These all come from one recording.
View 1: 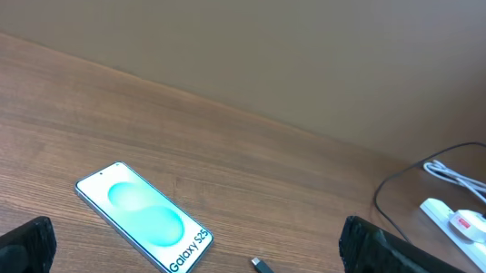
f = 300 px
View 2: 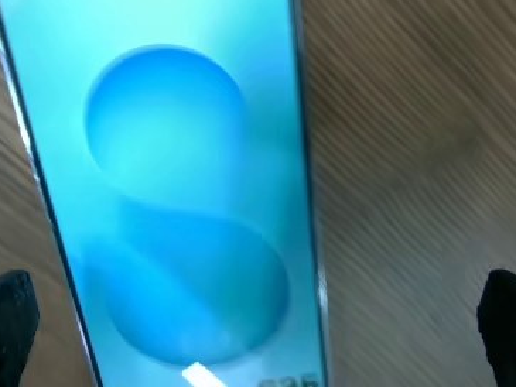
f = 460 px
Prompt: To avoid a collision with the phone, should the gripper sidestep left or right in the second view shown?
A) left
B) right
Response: B

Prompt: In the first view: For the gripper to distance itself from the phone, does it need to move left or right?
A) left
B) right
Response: B

